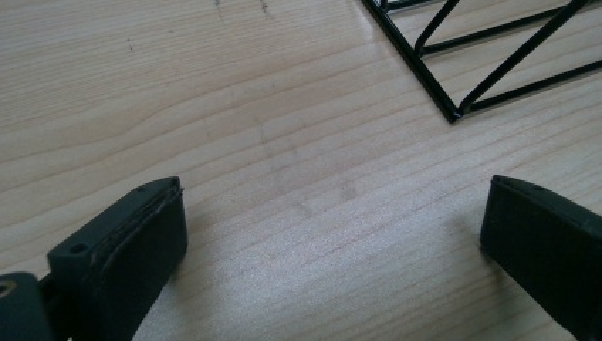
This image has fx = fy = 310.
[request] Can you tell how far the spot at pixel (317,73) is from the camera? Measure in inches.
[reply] 5.1
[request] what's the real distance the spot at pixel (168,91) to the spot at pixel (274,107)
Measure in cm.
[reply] 4.6
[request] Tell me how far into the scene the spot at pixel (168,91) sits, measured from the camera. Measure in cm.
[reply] 12.8
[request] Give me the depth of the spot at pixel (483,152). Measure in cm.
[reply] 11.3
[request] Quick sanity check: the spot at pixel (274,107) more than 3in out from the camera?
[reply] Yes
